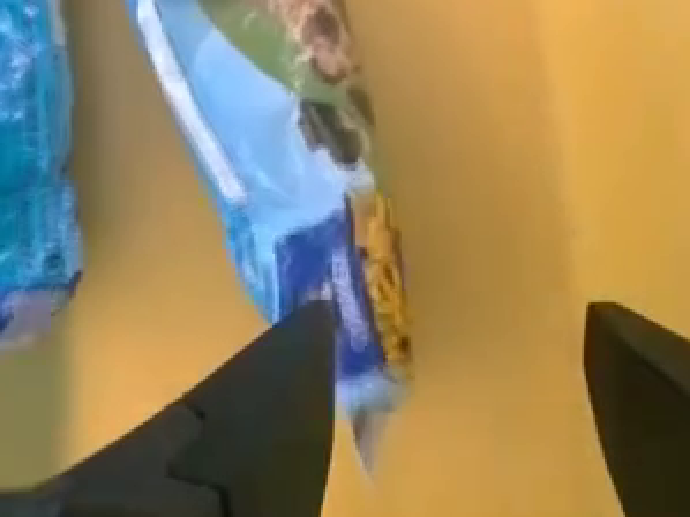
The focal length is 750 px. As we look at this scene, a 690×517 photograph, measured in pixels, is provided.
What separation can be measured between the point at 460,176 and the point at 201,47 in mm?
58

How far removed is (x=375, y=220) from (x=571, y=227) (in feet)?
0.154

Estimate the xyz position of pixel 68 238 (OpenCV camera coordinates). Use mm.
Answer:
(-55, -4, 152)

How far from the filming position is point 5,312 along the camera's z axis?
0.144 meters

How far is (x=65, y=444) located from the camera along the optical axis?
172mm

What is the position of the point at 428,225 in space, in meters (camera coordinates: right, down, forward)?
(0.018, -0.007, 0.157)

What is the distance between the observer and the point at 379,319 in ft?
0.437

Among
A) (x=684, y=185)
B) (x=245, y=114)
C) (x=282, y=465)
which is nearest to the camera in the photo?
(x=282, y=465)

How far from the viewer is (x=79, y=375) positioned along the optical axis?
0.552ft

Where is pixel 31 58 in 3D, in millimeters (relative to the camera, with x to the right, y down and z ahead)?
(-57, -37, 137)

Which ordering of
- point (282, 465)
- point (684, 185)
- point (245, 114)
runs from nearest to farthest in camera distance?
point (282, 465) < point (245, 114) < point (684, 185)

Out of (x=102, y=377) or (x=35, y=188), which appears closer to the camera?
(x=35, y=188)

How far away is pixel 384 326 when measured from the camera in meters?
0.134

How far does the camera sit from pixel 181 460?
6.3 centimetres

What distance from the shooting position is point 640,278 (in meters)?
0.155

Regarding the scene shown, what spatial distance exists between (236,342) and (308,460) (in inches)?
2.95

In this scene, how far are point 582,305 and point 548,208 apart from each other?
2.2 cm

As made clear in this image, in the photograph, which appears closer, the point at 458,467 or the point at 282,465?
the point at 282,465

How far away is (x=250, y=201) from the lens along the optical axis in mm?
132

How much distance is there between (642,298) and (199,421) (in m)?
0.116

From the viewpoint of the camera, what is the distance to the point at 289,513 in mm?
84

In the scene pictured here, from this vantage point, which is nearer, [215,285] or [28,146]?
[28,146]

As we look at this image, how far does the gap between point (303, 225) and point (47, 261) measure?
0.180 feet
